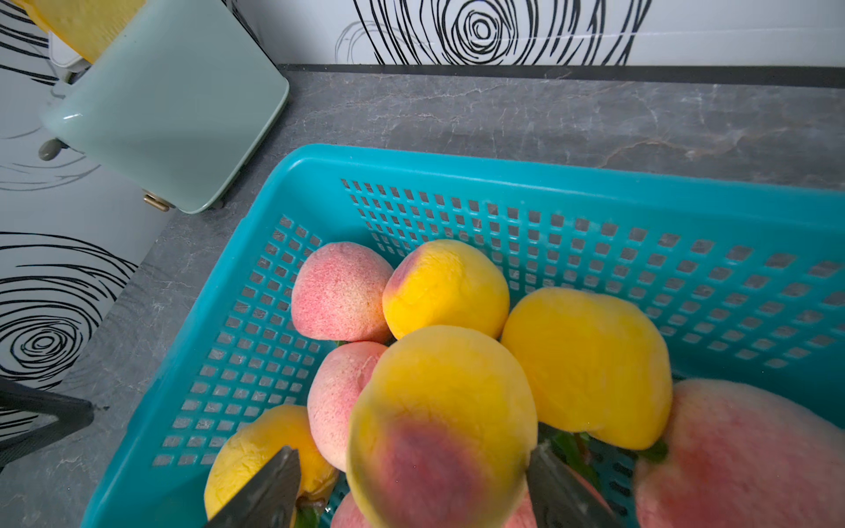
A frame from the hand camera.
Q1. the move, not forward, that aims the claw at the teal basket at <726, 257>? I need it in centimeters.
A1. right by 12.2 cm; up by 3.8 cm

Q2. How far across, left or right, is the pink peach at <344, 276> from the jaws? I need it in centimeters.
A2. left by 4.7 cm

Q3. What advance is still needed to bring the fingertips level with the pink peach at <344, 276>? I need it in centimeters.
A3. 10.6 cm

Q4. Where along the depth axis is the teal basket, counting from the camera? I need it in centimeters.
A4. 11.6 cm

